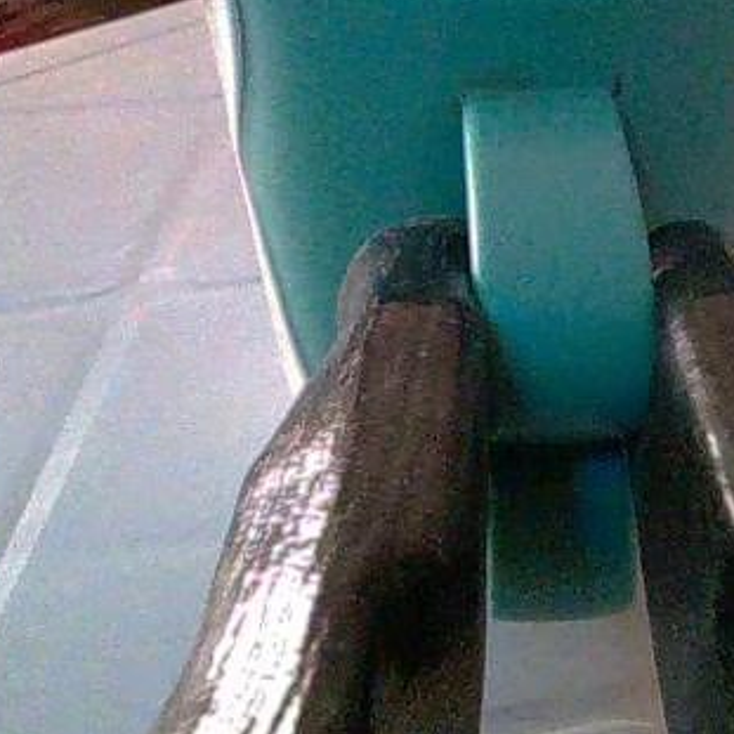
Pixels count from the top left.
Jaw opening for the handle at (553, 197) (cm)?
1.4 centimeters

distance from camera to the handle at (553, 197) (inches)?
3.3 inches

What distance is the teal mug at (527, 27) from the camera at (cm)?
9.0 centimeters

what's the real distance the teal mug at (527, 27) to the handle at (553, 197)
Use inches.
0.7 inches

